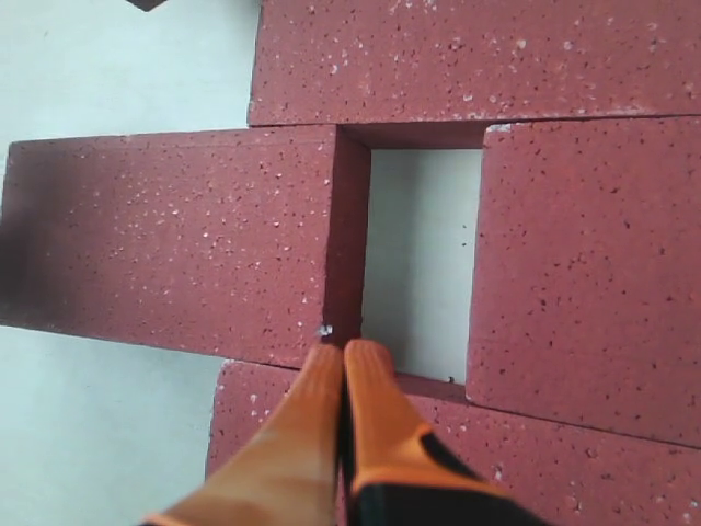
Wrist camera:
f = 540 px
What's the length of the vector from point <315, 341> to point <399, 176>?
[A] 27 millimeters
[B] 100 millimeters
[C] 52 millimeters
B
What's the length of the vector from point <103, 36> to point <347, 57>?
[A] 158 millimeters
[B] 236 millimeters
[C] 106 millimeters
B
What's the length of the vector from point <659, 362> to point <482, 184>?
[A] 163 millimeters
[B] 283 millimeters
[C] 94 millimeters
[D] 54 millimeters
C
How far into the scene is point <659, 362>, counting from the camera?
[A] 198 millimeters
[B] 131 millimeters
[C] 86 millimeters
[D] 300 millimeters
A
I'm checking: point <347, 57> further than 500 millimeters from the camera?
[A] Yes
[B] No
B
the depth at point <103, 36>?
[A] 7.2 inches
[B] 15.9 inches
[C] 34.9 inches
B
